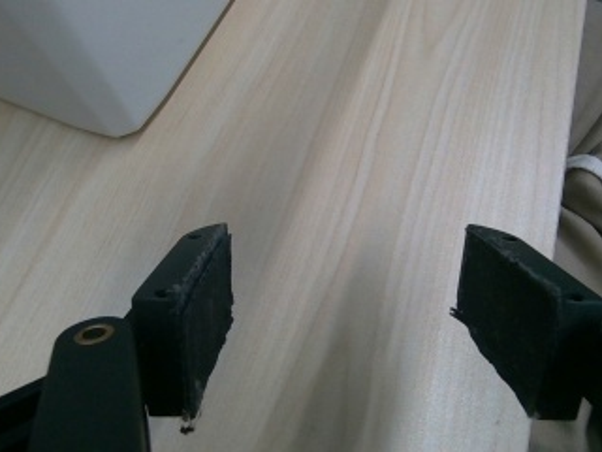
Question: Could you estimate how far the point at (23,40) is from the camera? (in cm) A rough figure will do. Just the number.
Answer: 12

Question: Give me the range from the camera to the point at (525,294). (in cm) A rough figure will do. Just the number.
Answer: 8

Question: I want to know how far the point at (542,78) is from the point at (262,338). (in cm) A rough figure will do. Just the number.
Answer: 17

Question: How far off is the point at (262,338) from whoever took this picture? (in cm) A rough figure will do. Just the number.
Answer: 15

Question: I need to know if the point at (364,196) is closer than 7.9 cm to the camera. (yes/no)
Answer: No.

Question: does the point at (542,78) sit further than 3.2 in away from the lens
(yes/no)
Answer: Yes.

